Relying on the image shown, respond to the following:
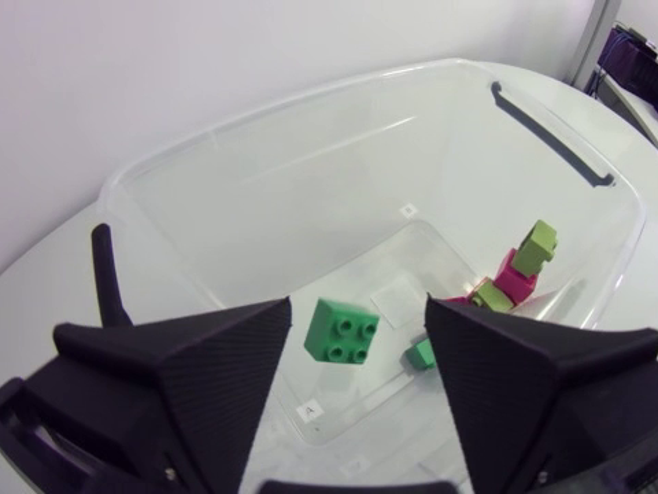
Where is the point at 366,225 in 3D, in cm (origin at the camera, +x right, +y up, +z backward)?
(3.5, 1.9, -28.4)

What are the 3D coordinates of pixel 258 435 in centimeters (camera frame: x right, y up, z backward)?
(-6.2, -15.8, -22.2)

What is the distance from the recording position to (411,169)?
0.26 meters

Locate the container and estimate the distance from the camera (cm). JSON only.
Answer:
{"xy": [207, 165], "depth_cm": 15.7}

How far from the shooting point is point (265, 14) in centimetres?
32.4

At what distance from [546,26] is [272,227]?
118.0 centimetres

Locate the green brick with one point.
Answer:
(344,334)

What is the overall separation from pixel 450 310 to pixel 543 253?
0.16 metres

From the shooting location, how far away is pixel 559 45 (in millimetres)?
816

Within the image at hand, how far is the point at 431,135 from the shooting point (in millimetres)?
239

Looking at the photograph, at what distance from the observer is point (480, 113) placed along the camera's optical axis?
0.713 ft

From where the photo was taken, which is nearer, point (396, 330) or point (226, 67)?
point (396, 330)

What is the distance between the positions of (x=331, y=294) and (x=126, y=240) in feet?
0.65

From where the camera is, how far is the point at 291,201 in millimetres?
211

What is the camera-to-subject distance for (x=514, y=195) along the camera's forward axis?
231 mm

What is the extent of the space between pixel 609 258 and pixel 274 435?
10.63 inches

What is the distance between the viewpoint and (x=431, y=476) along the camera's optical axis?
0.20 metres

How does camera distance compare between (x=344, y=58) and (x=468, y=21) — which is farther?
(x=468, y=21)

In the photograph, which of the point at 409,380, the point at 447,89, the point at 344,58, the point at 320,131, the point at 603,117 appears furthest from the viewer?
the point at 603,117
